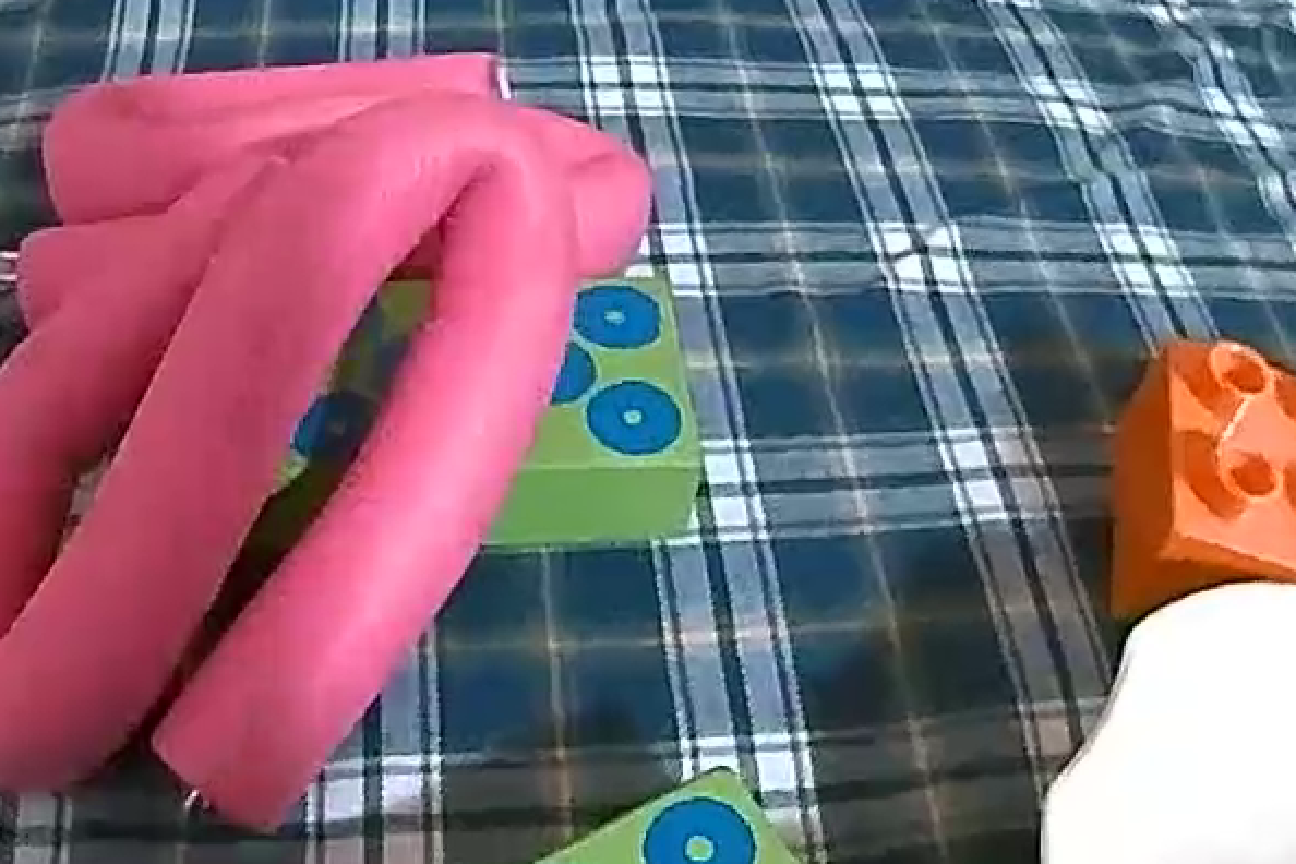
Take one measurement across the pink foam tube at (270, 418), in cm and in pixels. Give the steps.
Actual size ~ 8.1 cm
Edges: (2, 786), (500, 104)
Apparent size = sqrt((500 - 2)**2 + (786 - 104)**2) = 844 px
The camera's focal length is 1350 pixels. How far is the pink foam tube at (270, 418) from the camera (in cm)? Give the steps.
Depth = focal length * actual size / apparent size = 1350 * 8.1 / 844 = 13.0 cm
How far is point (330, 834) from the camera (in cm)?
13.1
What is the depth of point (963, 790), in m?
0.13
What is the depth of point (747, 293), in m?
0.17
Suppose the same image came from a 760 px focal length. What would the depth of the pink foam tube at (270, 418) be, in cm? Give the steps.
Depth = focal length * actual size / apparent size = 760 * 8.1 / 844 = 7.3 cm
